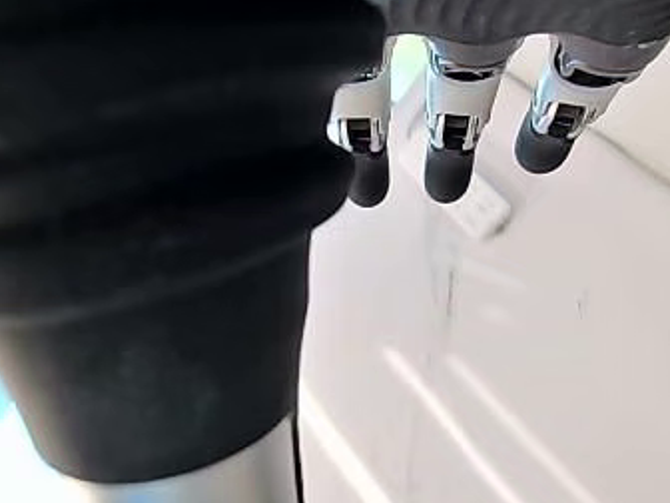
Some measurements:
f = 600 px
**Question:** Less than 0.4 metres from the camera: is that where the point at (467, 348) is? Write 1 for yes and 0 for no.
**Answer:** 0

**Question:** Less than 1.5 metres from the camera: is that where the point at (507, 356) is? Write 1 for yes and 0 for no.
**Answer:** 1

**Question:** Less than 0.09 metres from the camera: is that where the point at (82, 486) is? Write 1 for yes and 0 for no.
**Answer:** 1

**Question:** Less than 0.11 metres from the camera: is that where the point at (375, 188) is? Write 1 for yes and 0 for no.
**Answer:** 0

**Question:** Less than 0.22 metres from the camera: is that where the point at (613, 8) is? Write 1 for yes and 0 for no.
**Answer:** 1

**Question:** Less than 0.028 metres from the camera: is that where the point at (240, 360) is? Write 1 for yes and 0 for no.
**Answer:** 0

